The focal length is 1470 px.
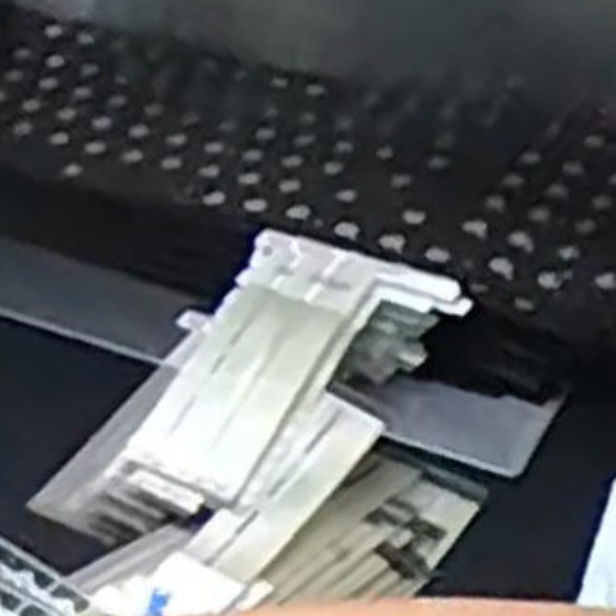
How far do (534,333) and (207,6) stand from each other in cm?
27.7

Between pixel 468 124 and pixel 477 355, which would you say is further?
pixel 468 124

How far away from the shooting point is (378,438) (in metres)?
0.498

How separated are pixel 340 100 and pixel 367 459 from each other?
21.9 cm

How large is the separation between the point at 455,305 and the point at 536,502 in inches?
3.05

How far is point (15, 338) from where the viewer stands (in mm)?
601

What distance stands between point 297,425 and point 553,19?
0.747 ft

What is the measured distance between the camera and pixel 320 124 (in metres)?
0.639

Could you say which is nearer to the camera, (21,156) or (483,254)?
(483,254)

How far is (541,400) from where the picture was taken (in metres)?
0.535

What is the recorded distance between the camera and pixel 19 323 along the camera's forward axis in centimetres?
59.6

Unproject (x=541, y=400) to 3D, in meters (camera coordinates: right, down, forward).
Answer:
(0.086, 0.034, 0.535)

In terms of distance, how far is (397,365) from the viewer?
0.550 meters

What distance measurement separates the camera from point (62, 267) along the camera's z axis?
643 mm

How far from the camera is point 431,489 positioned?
19.98 inches

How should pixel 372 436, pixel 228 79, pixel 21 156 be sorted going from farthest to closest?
pixel 228 79
pixel 21 156
pixel 372 436

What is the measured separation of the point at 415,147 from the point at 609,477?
0.182 meters

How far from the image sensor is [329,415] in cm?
50.0

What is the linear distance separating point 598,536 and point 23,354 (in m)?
0.251

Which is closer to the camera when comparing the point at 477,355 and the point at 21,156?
the point at 477,355

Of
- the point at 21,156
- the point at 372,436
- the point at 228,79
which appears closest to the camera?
the point at 372,436

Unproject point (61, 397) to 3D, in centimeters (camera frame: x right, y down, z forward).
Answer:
(-10.1, 3.7, 61.1)

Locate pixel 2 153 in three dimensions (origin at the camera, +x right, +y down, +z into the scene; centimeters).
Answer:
(-12.8, -6.5, 62.7)
